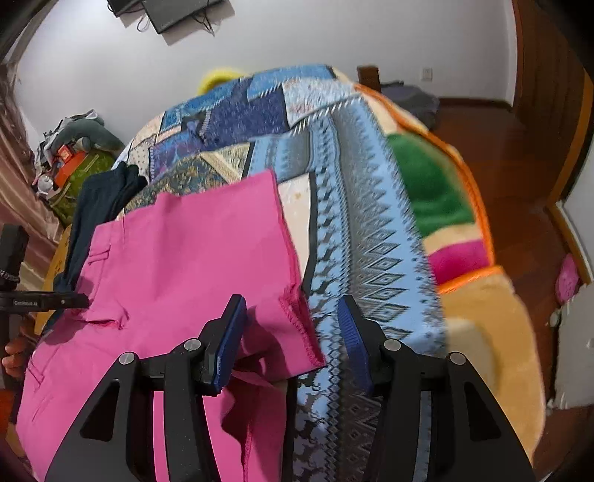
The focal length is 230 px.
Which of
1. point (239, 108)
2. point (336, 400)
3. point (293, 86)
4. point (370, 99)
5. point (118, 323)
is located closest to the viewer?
point (336, 400)

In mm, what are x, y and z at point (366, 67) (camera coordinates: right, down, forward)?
(245, -569, 534)

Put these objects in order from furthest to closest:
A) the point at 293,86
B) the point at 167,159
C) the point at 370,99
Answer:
the point at 167,159, the point at 293,86, the point at 370,99

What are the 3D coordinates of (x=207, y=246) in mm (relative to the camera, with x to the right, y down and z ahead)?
(-84, 0, 223)

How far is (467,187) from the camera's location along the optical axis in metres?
0.160

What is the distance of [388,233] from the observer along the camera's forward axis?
164mm

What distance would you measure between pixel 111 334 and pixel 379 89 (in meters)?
0.883

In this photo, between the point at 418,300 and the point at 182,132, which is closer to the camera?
the point at 418,300

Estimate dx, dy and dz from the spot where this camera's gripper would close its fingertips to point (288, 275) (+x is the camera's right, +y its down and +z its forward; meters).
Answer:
(-0.002, -0.014, 0.041)

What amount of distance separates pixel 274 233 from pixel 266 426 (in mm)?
156

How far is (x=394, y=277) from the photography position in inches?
5.16

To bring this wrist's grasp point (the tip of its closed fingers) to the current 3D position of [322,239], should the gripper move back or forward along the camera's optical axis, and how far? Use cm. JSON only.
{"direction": "forward", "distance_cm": 5.9}

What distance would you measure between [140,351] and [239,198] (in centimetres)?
19.1

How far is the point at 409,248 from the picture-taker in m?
0.145

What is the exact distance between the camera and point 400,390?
0.053 meters

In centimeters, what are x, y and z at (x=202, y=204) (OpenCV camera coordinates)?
(-10.7, -5.1, 26.5)

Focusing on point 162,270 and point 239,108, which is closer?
point 162,270

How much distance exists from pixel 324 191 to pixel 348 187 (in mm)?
25

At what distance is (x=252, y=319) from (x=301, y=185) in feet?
0.517

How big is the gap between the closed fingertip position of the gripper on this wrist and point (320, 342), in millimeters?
26

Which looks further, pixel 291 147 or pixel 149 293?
pixel 291 147

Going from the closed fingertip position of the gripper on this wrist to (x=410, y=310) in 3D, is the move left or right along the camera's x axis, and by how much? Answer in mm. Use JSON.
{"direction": "right", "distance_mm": 61}

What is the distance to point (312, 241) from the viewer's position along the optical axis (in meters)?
0.192

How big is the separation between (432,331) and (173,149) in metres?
0.610

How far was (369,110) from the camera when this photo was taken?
24.4 cm

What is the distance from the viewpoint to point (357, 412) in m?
0.086

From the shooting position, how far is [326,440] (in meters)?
0.085
